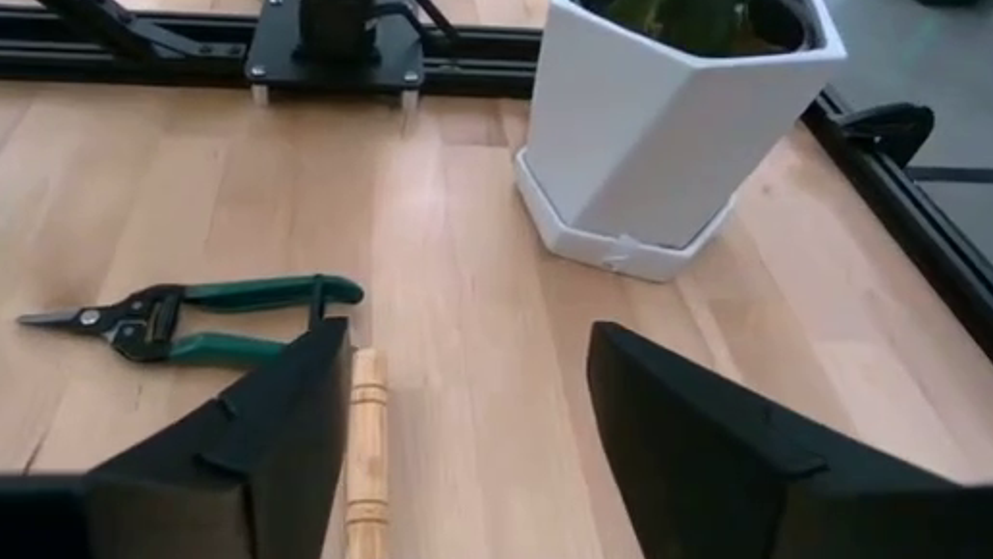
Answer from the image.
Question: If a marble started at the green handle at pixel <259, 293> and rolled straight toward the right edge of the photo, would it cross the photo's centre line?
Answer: yes

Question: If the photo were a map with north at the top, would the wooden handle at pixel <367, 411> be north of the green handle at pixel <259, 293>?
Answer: no

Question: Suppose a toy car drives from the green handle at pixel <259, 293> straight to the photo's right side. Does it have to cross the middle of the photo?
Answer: yes

